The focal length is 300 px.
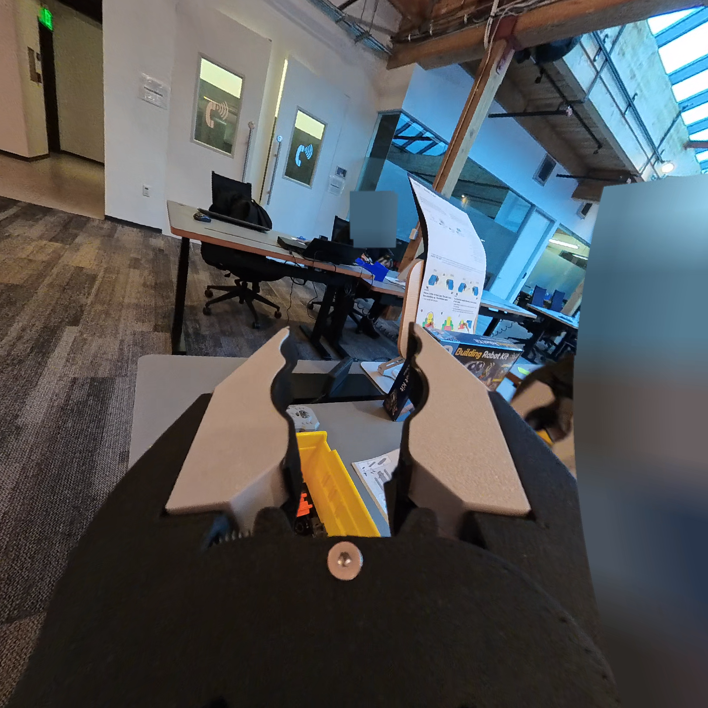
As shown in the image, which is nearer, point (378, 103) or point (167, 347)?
point (167, 347)

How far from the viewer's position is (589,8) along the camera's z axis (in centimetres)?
217.7

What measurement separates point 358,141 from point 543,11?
2487 mm

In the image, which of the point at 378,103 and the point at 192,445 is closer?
the point at 192,445

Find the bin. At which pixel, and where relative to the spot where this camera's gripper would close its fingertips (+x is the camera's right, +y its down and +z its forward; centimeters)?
(333,482), offset (-2.7, 18.5, 24.1)

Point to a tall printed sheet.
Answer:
(448, 268)

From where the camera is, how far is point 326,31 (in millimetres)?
3545

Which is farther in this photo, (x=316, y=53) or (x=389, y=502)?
(x=316, y=53)

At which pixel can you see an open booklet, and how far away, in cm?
(373, 471), 53.2 cm

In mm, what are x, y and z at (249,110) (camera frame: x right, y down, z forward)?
(-1260, -2931, 3580)

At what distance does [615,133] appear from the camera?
4.124 metres

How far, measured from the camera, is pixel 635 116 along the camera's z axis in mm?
4125

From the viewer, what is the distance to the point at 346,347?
268.5cm

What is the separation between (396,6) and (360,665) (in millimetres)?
5259

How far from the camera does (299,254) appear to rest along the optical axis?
71.18 inches

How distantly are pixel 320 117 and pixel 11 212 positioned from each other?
3.532 m

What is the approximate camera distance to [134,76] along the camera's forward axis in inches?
119.99

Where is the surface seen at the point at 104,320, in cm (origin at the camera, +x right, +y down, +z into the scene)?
(-154.3, -20.4, 183.7)

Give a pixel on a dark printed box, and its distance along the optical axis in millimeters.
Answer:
[482,360], 701 millimeters

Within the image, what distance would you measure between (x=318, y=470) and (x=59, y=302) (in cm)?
231.9

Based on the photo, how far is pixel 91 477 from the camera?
1037 millimetres
